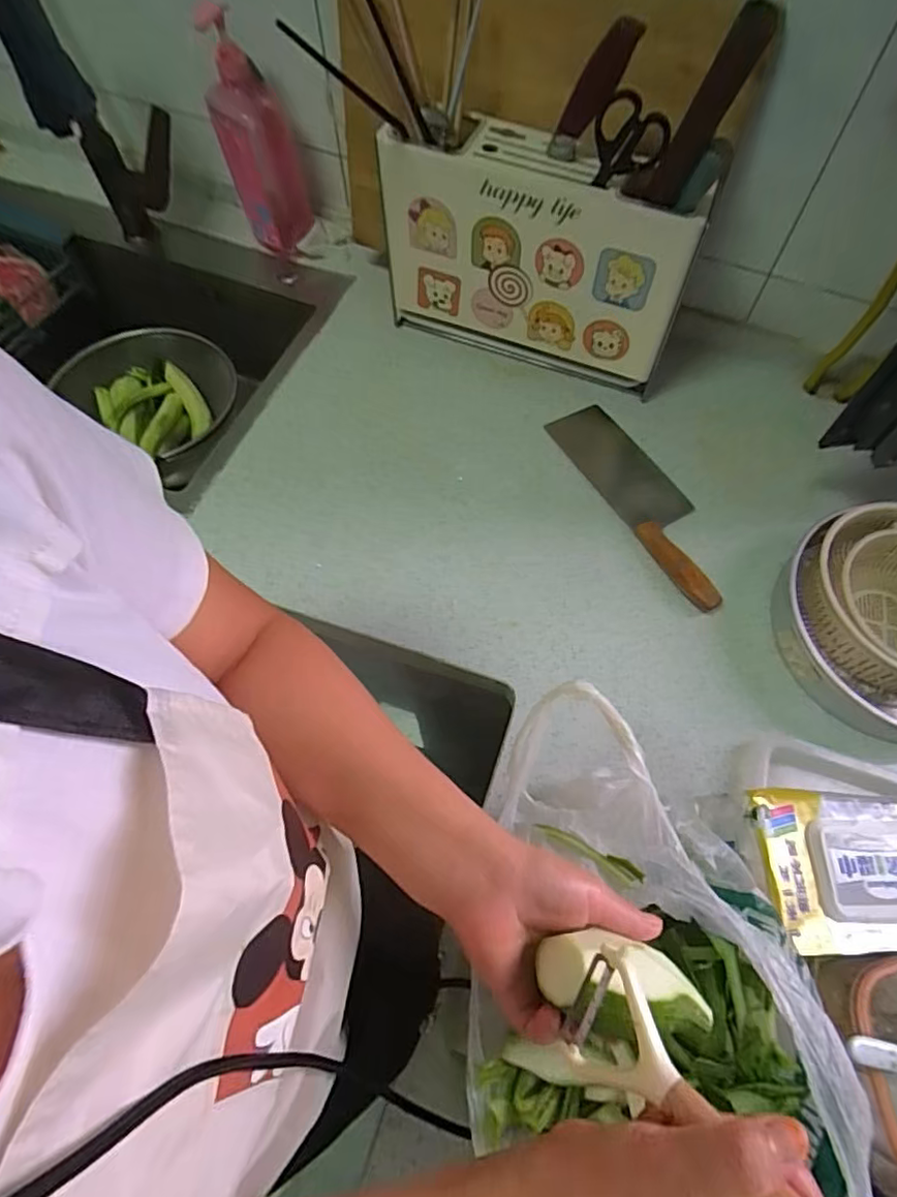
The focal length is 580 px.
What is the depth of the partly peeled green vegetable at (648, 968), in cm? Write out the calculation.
Edges: (535, 960), (712, 1019)
Actual size ≈ 10.2 cm
Size in the image = √((712 − 535)² + (1019 − 960)²) = 187 px
Distance = focal length × actual size / size in the image = 580 × 10.2 / 187 = 31.6 cm
